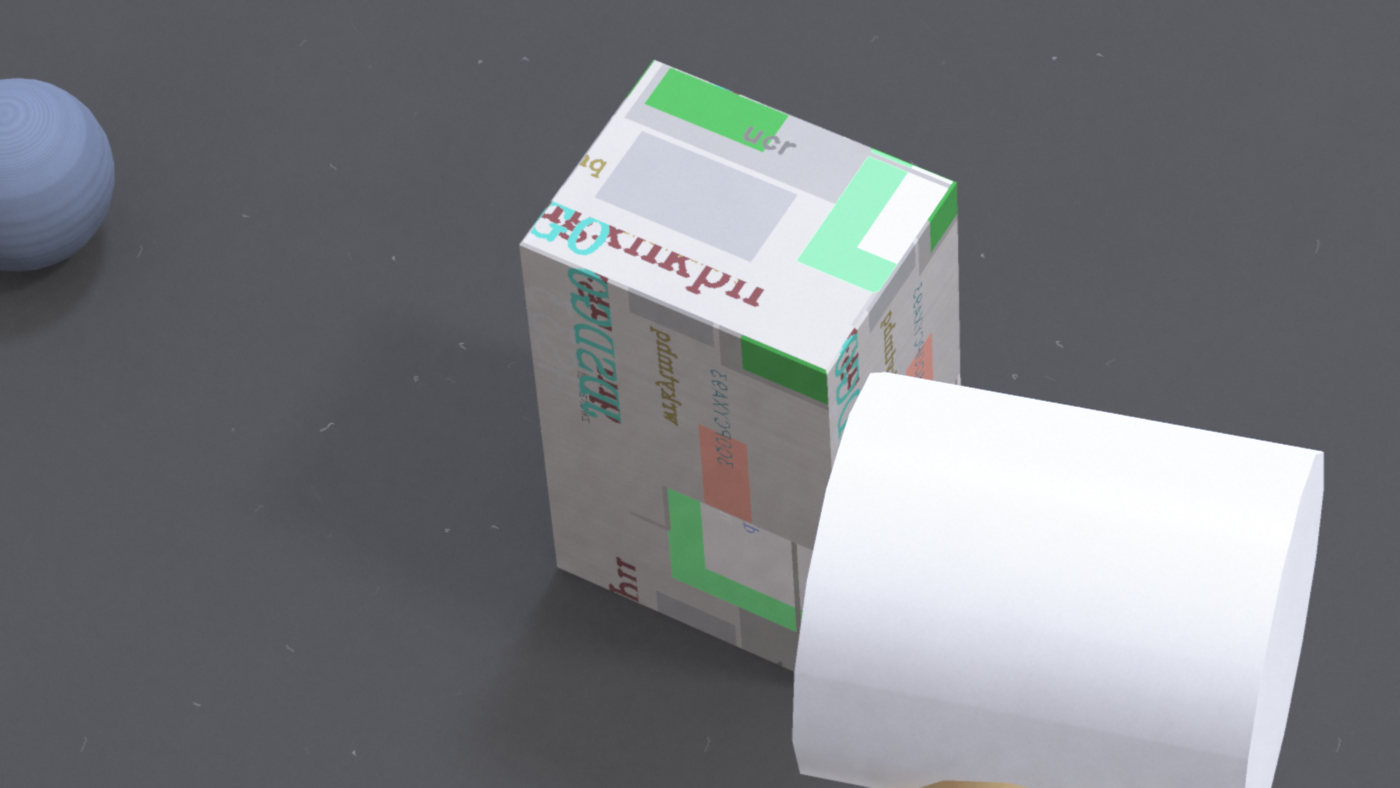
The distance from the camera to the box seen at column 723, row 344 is 4.8 ft.
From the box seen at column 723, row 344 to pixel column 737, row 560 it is 0.3 ft.
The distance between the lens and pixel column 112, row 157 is 5.5 ft.
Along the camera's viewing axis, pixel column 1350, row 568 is 5.2 ft out.
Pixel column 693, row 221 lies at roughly 4.9 ft from the camera.
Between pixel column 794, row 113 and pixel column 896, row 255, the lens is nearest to pixel column 896, row 255.
